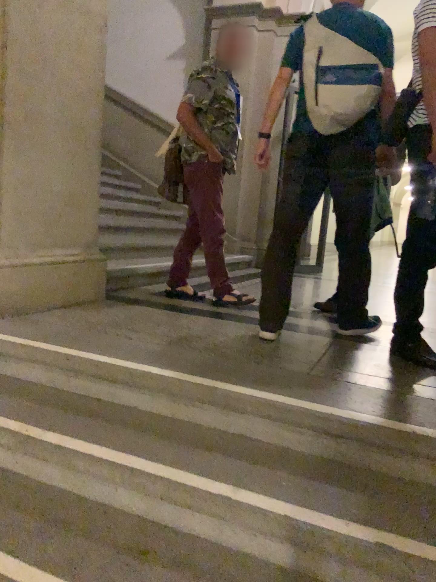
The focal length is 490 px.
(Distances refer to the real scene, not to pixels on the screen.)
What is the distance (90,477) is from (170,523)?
0.29 meters

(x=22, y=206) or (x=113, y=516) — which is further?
(x=22, y=206)

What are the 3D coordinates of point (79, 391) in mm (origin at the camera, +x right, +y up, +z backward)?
(-506, -391, -1785)

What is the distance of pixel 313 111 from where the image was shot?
2141mm

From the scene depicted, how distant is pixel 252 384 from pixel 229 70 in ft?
7.04

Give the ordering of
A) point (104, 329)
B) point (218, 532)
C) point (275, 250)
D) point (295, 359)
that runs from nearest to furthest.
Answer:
point (218, 532)
point (295, 359)
point (104, 329)
point (275, 250)

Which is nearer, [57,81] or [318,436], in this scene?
[318,436]

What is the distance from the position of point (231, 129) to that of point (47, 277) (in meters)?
1.46

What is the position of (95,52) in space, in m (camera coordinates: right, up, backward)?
(-0.65, 1.25, -2.61)

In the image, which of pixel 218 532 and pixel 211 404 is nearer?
pixel 218 532

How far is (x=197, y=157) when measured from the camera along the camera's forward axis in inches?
119

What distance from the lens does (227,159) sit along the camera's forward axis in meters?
3.10

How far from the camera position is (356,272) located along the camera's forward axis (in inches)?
96.7

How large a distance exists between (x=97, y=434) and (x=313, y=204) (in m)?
1.47

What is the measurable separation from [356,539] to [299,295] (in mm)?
2218

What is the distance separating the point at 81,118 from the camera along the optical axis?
2625 mm

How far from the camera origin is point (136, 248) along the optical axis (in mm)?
4137

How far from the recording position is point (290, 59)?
226cm

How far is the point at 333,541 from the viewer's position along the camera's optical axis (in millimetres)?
1129

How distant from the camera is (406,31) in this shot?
222 cm

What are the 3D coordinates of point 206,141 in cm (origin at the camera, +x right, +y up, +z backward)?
(-6, 89, -300)

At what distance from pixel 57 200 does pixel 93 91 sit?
649 mm

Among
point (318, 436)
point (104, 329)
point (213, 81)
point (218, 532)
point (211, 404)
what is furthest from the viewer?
point (213, 81)
